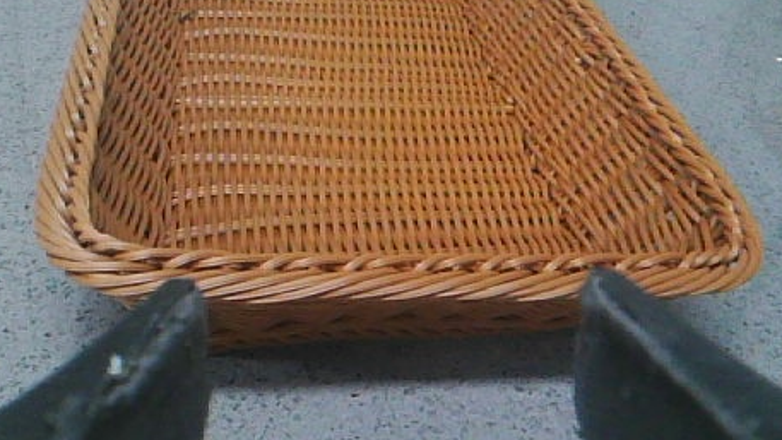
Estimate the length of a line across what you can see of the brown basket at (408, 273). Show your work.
Actual size: about 24.4 cm
Edge pixels: (60, 97), (695, 137)
Apparent size = sqrt((695 - 60)^2 + (137 - 97)^2) = 636 px
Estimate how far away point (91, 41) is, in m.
0.33
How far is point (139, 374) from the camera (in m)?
0.09
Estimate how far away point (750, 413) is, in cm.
7.5
